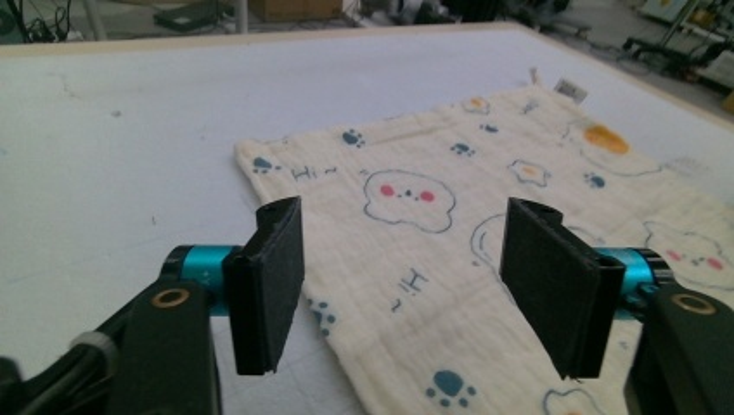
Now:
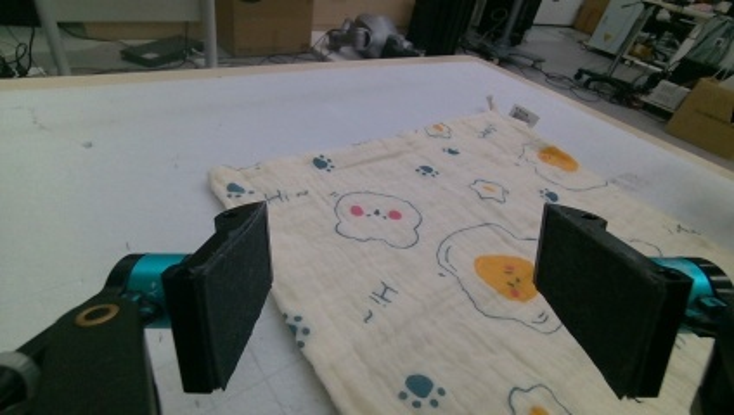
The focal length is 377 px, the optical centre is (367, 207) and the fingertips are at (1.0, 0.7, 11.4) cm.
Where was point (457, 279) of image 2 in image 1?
[492, 268]
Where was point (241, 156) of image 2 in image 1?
[268, 128]
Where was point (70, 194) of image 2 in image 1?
[98, 165]
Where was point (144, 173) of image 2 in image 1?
[171, 145]
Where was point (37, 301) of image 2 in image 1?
[66, 274]
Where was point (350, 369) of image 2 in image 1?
[376, 361]
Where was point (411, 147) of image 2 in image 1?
[446, 123]
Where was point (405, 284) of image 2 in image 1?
[436, 272]
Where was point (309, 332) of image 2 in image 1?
[334, 320]
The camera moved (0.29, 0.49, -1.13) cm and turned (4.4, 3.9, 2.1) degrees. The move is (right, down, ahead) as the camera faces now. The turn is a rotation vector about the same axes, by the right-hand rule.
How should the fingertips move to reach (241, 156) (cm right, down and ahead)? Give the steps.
Match in image 1: (268, 128)
Lens distortion: small
Without the rotation = (268, 128) rotated by (-4.4, -3.9, -2.1) degrees = (239, 161)
Disparity in y = 161 − 156 = 5 px, too small to triangulate
Depth ≈ 25.7 cm
Right of the camera = (x − centre x) × depth / focal length = (241 − 367) × 25.7 / 377 = -8.6 cm
Down from the camera = (y − centre y) × depth / focal length = (156 − 207) × 25.7 / 377 = -3.5 cm
Offset = (right, down, depth) − fingertips = (-8.6, -3.5, 25.7) − (1.0, 0.7, 11.4) = (-9.6, -4.2, 14.3) cm
Between the fingers? no
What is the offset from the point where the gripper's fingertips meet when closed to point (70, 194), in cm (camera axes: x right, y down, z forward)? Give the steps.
Match in image 1: (98, 165)
Lens distortion: small
Without the rotation = (98, 165) rotated by (-4.4, -3.9, -2.1) degrees = (58, 203)
Disparity in x = 58 − 70 = -12 px
Pixels from centre = 58 − 367 = -309 px
Depth = (focal length × move right − pixels from centre × move ahead) / disparity = (377 × 0.29 − (-309) × (-1.13)) / (-12) = (109.33 − 349.17) / (-12) = -239.84 / (-12) = 20.0 cm
Right of the camera ≈ -16.0 cm
Down from the camera ≈ -0.7 cm
Offset = (right, down, depth) − fingertips = (-16.0, -0.7, 20.0) − (1.0, 0.7, 11.4) = (-17.0, -1.4, 8.6) cm
Between the fingers? no
